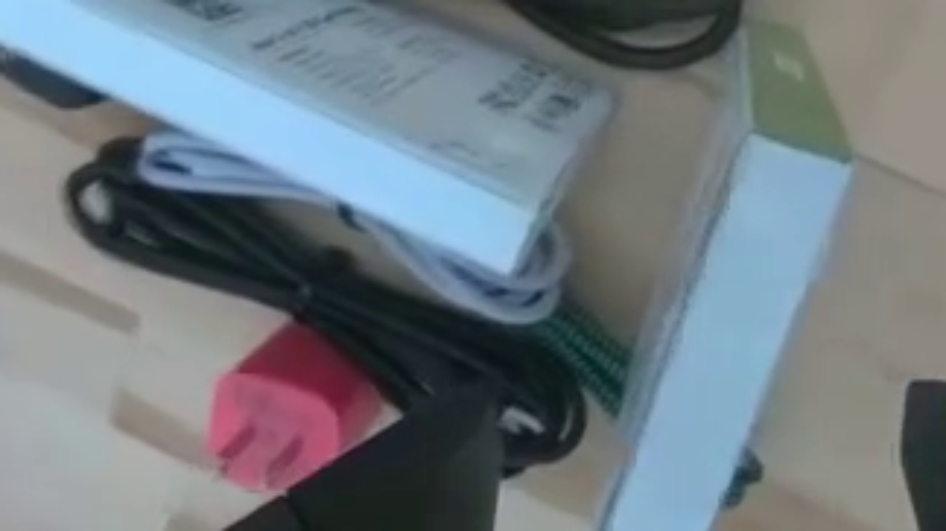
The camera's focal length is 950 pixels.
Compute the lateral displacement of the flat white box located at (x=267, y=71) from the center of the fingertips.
left by 7.1 cm

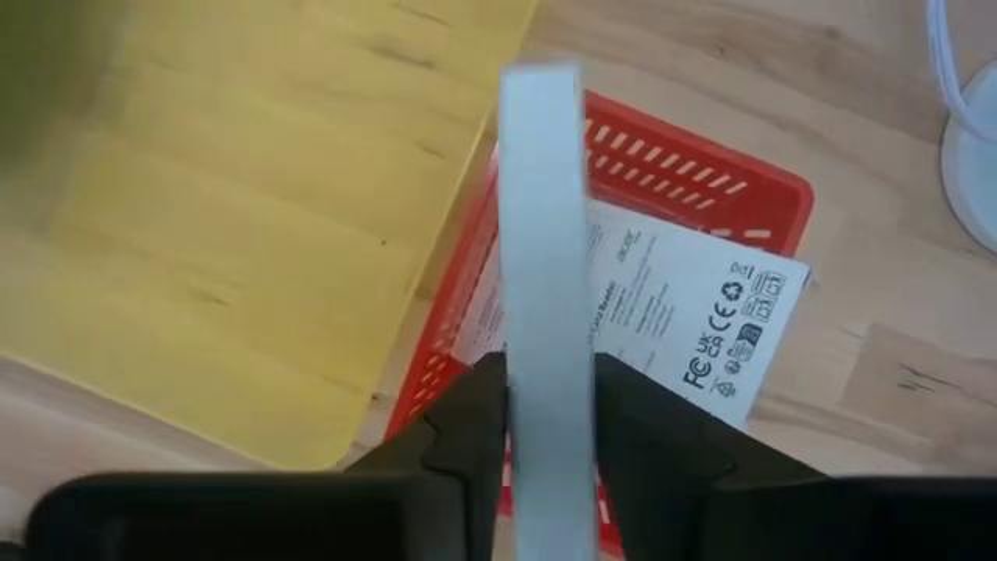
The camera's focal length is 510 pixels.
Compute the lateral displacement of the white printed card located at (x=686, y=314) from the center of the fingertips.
right by 5.5 cm

